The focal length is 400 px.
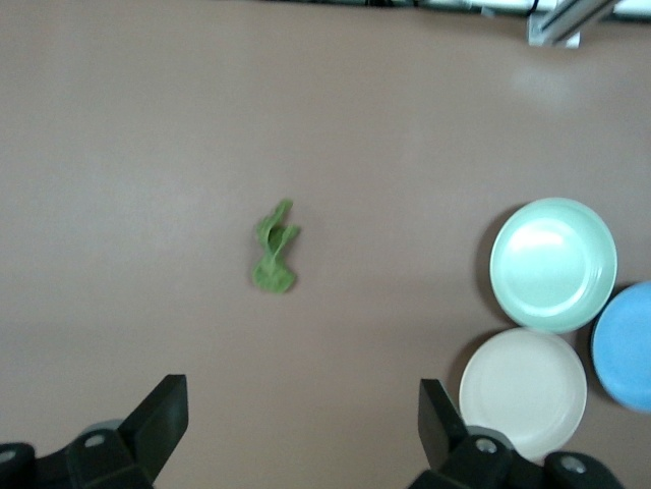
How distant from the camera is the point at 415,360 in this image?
1.974 ft

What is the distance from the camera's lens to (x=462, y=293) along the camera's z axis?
604 mm

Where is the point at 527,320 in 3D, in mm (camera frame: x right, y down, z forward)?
(299, 107, 589)

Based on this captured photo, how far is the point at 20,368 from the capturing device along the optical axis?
1.854 feet

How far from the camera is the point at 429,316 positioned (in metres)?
0.601

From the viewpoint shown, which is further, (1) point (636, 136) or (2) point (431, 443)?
(1) point (636, 136)

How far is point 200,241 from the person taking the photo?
0.578 meters

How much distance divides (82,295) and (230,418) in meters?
0.280

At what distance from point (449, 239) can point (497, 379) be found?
227 millimetres

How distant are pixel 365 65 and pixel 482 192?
26.0cm

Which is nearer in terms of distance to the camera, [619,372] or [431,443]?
[431,443]

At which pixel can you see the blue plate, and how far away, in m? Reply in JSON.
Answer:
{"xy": [630, 347], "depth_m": 0.606}

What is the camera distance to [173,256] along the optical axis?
57.6 cm

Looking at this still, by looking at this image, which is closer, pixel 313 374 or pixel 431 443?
pixel 431 443

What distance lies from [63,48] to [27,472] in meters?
0.652

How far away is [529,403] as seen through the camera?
0.605 meters

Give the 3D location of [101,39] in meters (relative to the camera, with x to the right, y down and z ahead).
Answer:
(-0.328, -0.302, 0.563)

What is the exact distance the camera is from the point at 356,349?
23.45 inches
